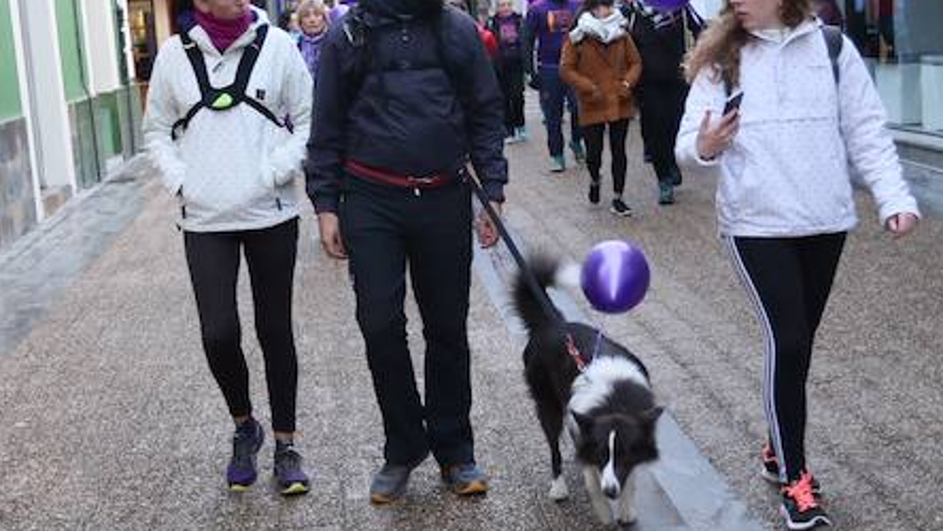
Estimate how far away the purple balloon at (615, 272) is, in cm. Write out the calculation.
Endpoints: (615, 239), (615, 314)
Real size: about 22.5 cm
Apparent size = 314 - 239 = 75 px
Focal length: about 1430 px
Distance = focal length * real size / apparent size = 1430 * 22.5 / 75 = 429.0 cm
